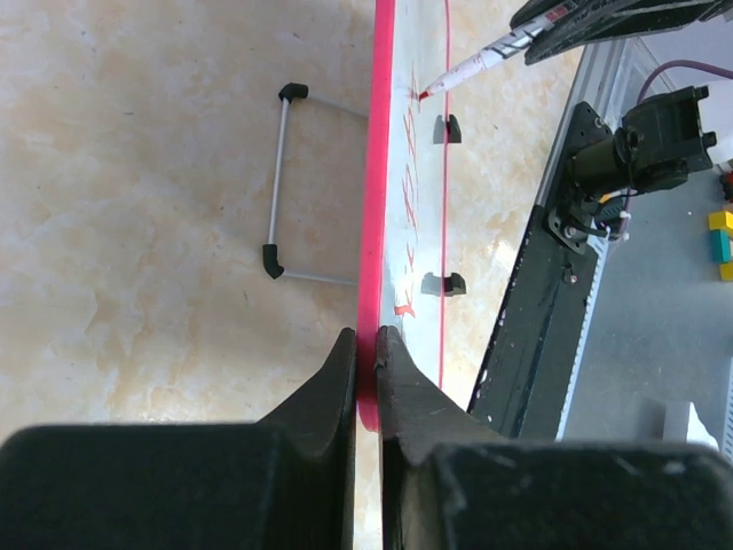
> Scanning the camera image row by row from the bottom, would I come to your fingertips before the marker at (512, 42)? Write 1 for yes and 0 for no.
1
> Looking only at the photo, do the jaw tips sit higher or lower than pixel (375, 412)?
higher
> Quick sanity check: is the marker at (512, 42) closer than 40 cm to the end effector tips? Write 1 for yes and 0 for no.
1
